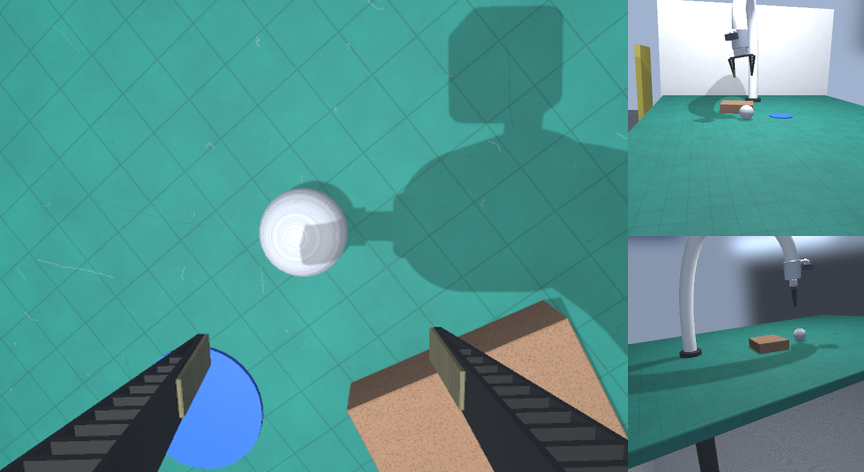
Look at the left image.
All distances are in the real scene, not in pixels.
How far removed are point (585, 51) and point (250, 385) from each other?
316 mm

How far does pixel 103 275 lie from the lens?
1.085 feet

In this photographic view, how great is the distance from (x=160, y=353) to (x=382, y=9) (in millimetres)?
295

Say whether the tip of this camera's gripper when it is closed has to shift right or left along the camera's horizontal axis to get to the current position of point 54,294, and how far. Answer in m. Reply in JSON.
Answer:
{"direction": "left", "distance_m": 0.210}

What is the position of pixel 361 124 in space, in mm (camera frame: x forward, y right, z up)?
(286, 32, 75)

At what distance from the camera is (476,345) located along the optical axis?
268 millimetres

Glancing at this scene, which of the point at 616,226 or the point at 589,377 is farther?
the point at 616,226

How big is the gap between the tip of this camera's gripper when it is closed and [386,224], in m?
0.167

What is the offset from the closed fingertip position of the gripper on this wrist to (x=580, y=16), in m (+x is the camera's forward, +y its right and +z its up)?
(0.120, 0.161, 0.169)

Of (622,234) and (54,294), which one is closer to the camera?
(622,234)

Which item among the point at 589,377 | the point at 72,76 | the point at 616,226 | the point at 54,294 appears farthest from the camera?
the point at 54,294

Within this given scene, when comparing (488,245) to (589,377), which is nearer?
(589,377)

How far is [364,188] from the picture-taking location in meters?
0.291

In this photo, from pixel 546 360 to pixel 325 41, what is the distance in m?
0.243

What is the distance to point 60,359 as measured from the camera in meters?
0.346

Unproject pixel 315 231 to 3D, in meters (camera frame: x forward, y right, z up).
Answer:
(0.245, 0.001, 0.002)

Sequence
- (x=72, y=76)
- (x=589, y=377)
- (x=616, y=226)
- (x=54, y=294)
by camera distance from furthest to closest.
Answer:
1. (x=54, y=294)
2. (x=72, y=76)
3. (x=616, y=226)
4. (x=589, y=377)

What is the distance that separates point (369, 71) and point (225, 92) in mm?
101

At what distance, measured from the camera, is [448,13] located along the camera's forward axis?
269 mm

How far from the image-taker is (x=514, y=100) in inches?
10.62

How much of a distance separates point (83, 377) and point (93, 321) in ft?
0.161

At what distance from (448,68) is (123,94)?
229 mm

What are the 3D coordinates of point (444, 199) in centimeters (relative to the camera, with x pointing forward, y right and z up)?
(28.4, 8.8, 2.4)

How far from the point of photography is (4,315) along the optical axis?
349mm

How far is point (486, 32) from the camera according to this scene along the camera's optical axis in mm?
267

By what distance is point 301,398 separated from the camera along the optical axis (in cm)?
31.8

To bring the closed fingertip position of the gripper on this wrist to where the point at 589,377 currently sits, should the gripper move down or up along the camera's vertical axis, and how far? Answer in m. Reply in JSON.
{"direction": "down", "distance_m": 0.046}
